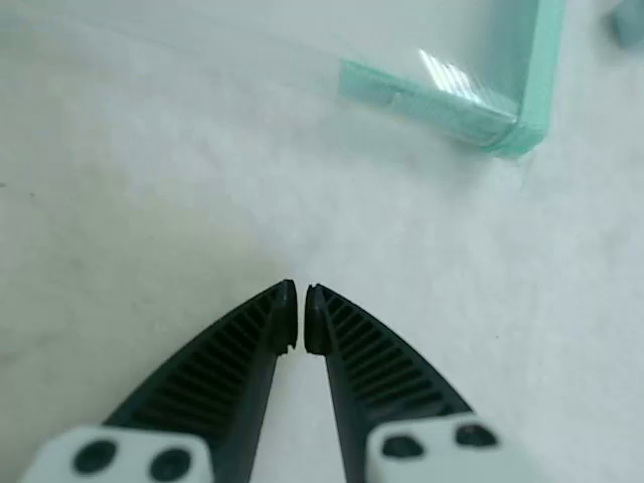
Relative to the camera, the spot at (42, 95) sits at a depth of 6.7 inches.
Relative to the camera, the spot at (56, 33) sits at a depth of 6.8 inches.
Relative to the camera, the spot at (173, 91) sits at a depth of 7.0 inches.
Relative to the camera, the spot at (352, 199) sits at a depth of 7.3 inches.
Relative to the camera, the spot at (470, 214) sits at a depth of 7.7 inches.
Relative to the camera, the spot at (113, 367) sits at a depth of 6.3 inches.
